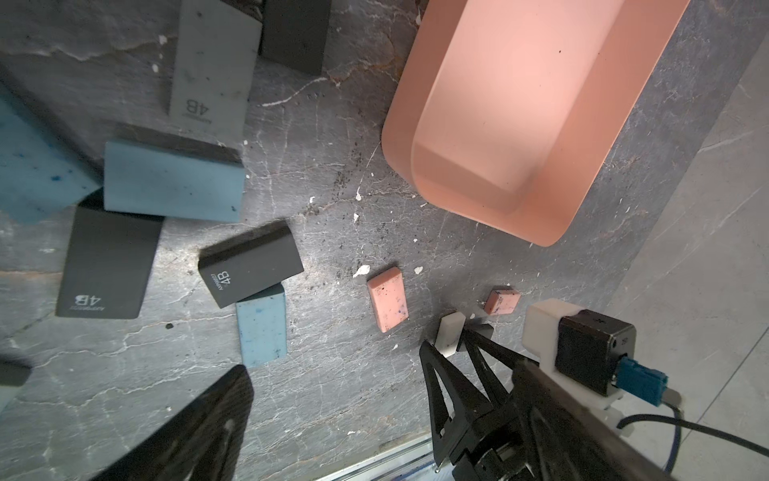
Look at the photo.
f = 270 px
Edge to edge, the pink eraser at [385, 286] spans 0.025 metres.
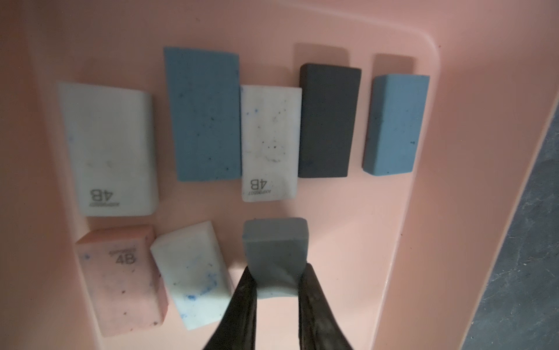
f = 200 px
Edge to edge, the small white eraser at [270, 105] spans 0.023 metres.
